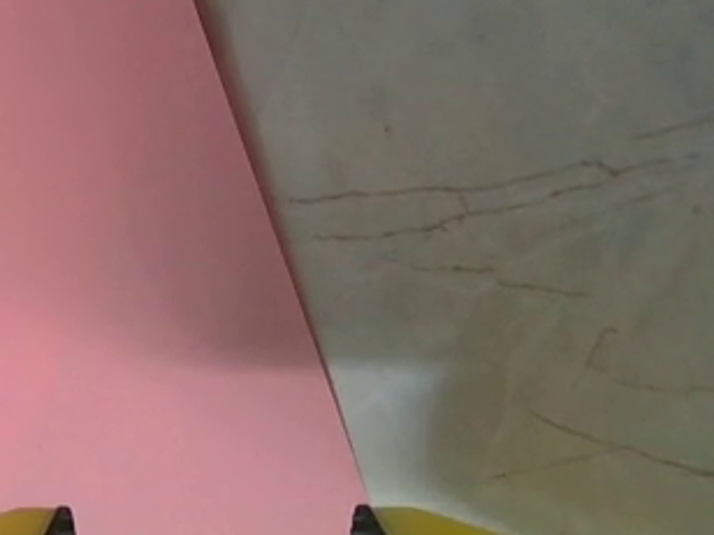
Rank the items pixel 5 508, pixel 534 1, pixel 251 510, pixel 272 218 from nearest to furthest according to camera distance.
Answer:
pixel 534 1 → pixel 272 218 → pixel 251 510 → pixel 5 508

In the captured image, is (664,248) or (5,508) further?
(5,508)

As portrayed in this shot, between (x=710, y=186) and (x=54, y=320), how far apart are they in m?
0.080

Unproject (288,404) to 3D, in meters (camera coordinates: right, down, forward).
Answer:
(-0.008, 0.016, 0.107)

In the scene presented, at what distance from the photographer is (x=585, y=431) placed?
0.303 ft

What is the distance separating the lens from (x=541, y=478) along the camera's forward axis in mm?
97

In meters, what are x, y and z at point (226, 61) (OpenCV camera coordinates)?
(-0.013, -0.021, 0.089)

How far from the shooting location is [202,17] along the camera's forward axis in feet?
0.288

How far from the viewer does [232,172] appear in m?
0.095

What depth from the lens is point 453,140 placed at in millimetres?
84

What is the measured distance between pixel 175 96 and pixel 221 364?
3.3 centimetres

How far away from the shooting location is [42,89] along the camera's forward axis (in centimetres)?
10.0

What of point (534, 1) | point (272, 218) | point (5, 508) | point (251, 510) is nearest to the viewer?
point (534, 1)

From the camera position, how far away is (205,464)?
0.387ft

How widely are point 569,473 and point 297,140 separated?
4.2cm

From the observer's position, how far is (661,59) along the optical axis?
74 mm

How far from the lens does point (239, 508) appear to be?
119 mm

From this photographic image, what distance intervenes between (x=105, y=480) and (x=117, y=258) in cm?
3.9

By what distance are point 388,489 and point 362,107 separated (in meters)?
0.045

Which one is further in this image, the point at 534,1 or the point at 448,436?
the point at 448,436

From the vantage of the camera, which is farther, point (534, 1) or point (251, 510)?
point (251, 510)

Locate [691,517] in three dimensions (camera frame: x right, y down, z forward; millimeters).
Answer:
(30, 23, 92)
